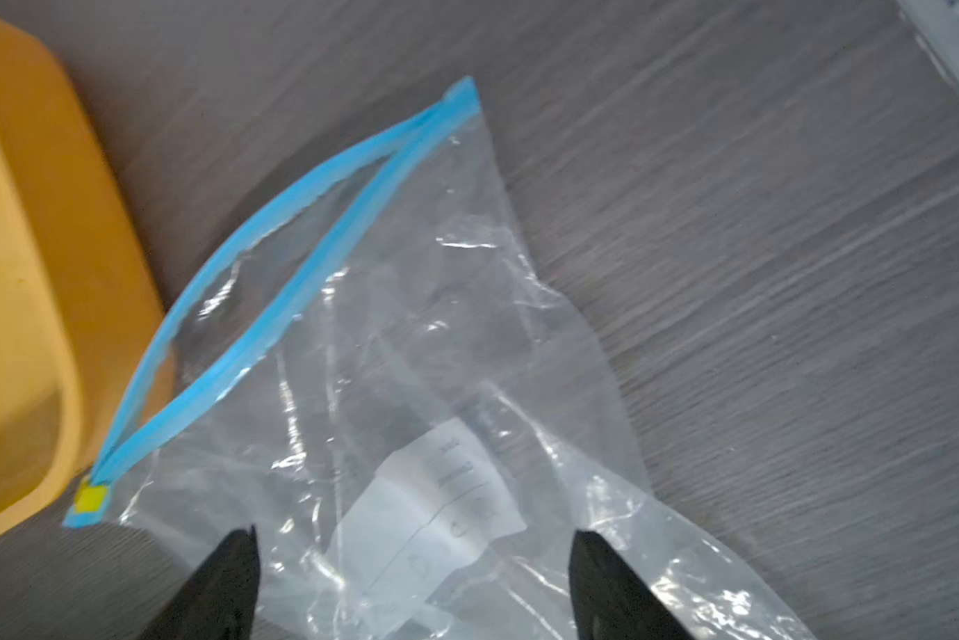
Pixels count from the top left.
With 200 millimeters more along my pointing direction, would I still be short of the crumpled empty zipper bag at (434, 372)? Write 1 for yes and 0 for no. 0
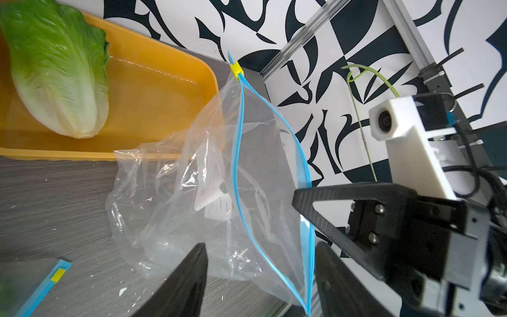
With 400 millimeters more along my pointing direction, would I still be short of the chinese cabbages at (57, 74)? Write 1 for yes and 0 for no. 0
